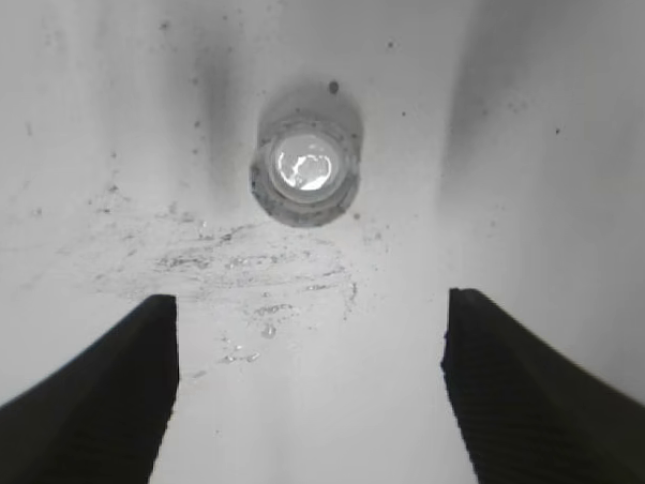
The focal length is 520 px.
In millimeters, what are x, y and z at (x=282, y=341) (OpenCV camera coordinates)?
(-14, 34, 183)

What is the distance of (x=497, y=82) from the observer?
13.6 centimetres

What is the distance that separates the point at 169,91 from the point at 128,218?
0.144ft

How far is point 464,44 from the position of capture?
131 mm

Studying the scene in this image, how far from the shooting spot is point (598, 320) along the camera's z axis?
172 mm

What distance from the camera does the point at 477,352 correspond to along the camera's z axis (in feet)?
0.332

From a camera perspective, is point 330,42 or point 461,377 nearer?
point 461,377

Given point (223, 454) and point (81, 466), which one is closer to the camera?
point (81, 466)

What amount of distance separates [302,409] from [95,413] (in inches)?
5.03

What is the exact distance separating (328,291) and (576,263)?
3.02 inches

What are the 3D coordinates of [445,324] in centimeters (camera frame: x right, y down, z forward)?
(4.1, 2.8, 17.7)

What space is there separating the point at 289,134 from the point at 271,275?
0.048m

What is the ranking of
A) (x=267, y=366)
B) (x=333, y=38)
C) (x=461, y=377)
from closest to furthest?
(x=461, y=377), (x=333, y=38), (x=267, y=366)

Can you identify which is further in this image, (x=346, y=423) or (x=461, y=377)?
(x=346, y=423)

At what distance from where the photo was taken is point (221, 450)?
0.696 ft

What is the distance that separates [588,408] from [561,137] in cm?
8.9

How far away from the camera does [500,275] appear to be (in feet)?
0.543

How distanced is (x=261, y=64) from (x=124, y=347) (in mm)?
80

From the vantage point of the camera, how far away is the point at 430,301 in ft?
0.565

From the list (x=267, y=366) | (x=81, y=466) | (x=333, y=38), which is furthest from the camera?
(x=267, y=366)

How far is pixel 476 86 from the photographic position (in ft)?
0.447

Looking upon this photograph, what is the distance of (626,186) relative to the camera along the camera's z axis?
0.148 meters

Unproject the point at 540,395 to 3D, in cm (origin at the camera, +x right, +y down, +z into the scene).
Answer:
(3.2, 2.2, 7.8)
